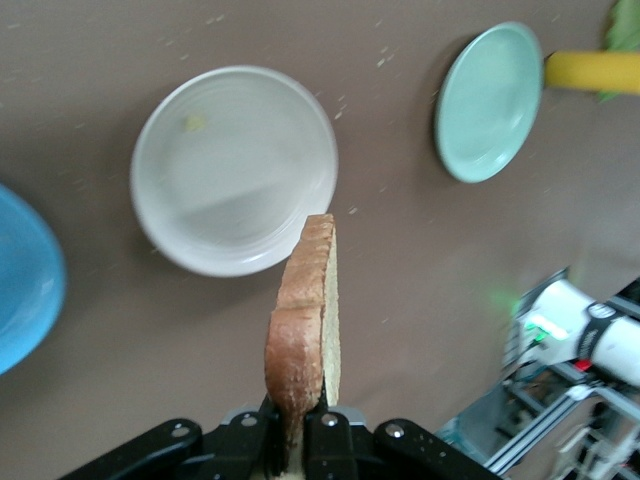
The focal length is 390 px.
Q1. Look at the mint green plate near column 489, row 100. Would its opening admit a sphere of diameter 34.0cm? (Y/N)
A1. N

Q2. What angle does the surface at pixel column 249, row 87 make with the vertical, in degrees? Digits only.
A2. 68

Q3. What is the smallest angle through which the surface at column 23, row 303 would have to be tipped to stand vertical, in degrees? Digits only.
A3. 69

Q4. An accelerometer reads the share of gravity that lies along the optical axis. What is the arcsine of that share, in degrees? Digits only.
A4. 50

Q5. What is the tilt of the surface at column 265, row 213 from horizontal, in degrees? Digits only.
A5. 3

